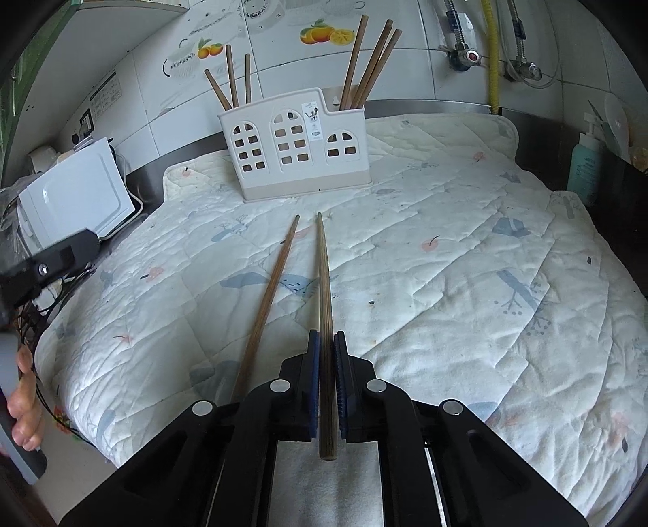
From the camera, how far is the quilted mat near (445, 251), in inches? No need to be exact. Approximately 7 in.
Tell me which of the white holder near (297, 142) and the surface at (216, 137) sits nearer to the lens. The white holder near (297, 142).
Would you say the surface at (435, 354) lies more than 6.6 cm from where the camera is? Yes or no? Yes.
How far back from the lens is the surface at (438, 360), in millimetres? Approximately 118 mm.
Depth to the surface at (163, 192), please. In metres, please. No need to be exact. Approximately 0.56 m.
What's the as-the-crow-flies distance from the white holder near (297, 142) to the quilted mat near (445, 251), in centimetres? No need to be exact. Approximately 22 cm.
